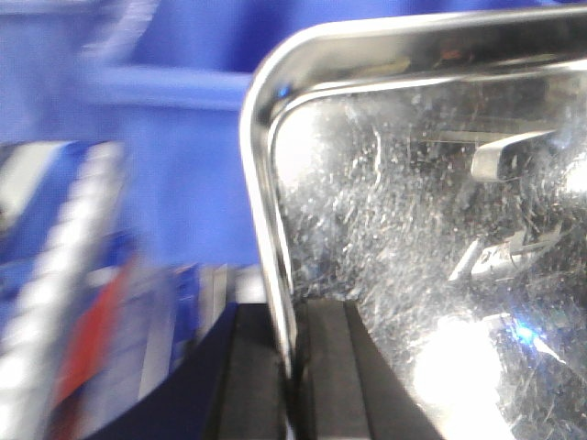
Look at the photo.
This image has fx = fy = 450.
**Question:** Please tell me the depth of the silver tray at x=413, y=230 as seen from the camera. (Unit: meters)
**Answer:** The silver tray at x=413, y=230 sits about 0.137 meters away.

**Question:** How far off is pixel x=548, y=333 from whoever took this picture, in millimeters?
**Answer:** I'd say 138 millimeters.

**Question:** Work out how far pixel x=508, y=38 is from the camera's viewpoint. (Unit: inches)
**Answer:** Close to 5.3 inches.

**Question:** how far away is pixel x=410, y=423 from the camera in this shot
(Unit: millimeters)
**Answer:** Pixel x=410, y=423 sits about 70 millimeters away.

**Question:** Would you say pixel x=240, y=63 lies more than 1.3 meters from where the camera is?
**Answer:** no

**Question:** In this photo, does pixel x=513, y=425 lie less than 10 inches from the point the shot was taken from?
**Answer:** yes

